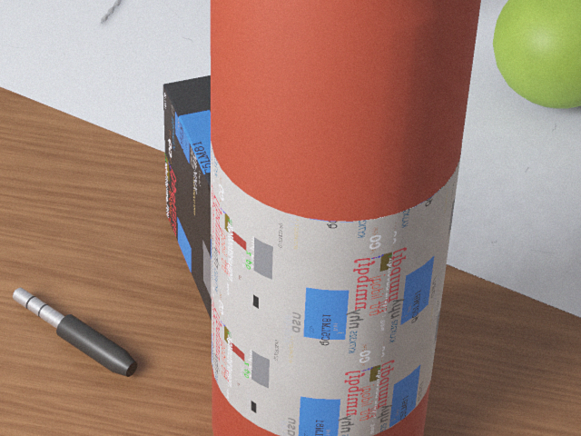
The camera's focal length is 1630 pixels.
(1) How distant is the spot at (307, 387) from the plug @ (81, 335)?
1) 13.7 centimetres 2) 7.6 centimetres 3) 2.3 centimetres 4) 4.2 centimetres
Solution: 1) 13.7 centimetres
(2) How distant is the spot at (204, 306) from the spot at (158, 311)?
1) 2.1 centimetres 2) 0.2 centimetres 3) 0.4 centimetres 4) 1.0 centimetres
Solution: 1) 2.1 centimetres
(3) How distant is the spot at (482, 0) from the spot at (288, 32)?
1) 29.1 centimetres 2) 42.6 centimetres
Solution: 2) 42.6 centimetres
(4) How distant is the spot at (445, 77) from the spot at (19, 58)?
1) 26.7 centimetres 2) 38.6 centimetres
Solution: 2) 38.6 centimetres
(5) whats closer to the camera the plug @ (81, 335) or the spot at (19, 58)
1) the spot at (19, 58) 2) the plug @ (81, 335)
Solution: 2) the plug @ (81, 335)
